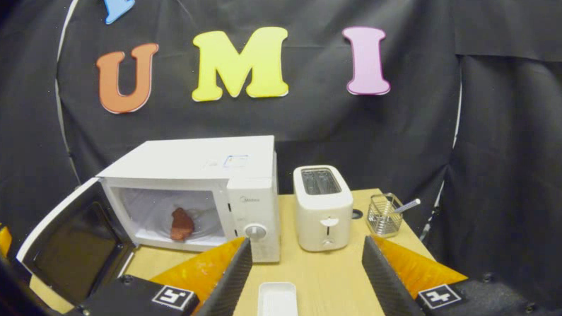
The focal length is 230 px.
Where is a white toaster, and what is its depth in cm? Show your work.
Pixel: (319, 185)
Edges: (296, 209), (352, 206)
Size in pixels = √((352 − 296)² + (209 − 206)²) = 56 px
Physical size ≈ 11.9 cm
Depth = focal length × physical size ÷ size in pixels = 230 × 11.9 ÷ 56 = 48.9 cm
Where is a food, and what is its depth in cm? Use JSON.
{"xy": [181, 226], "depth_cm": 49.9}
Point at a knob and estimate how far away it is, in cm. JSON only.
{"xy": [256, 231], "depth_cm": 40.0}
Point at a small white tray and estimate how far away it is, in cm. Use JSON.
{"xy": [278, 314], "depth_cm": 30.8}
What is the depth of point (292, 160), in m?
0.859
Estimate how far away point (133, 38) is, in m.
0.617
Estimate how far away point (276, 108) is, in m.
0.805
